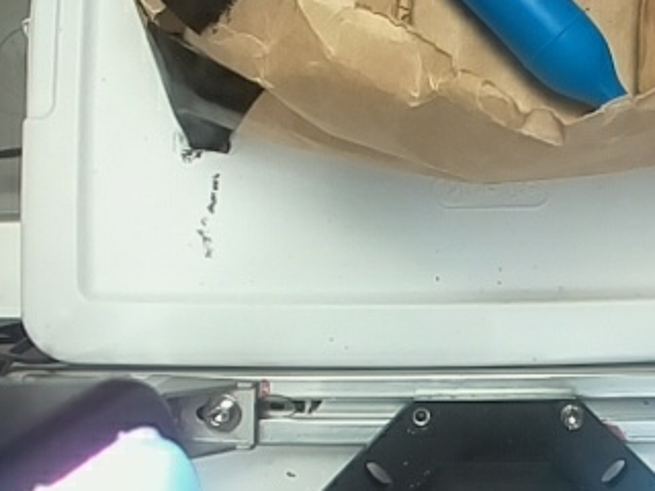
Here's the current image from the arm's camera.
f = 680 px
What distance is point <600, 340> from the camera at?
Roughly 27.1 cm

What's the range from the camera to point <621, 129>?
Roughly 15.7 cm

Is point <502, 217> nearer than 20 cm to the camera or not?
No

